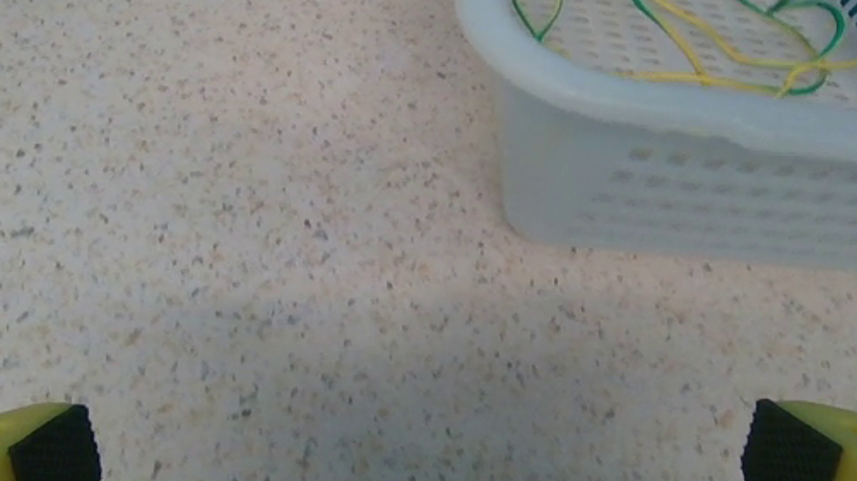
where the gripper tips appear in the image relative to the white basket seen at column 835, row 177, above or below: below
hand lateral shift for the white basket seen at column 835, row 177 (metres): right: 0.114
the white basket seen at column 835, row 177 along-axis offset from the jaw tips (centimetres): 9.5
